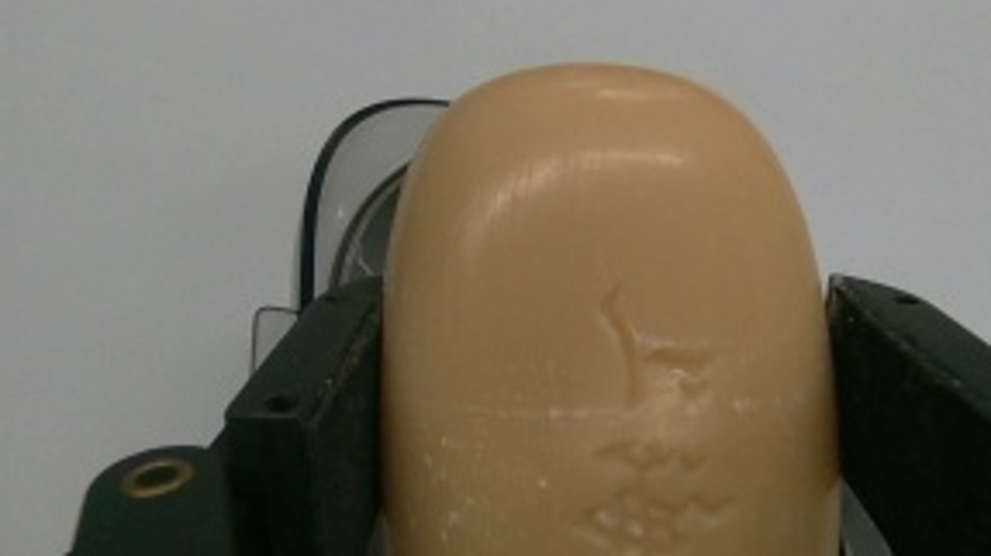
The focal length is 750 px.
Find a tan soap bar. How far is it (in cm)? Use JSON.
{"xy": [609, 416], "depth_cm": 8.0}
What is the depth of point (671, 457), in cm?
8.0
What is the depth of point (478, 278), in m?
0.084
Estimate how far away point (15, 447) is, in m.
0.162
